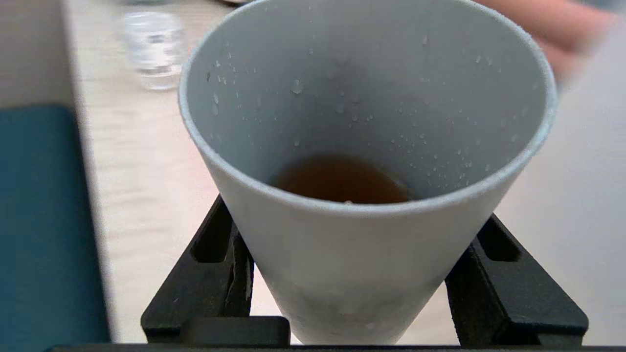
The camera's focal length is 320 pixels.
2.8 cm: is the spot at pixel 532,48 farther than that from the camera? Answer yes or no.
yes
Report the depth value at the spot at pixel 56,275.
It's about 54.2 cm away.
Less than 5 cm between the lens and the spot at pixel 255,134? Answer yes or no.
no
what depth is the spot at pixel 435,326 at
It's about 25.6 cm away.
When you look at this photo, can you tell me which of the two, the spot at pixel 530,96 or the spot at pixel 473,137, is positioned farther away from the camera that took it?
The spot at pixel 473,137 lies farther out.
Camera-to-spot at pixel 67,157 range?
Somewhere near 74.1 cm.
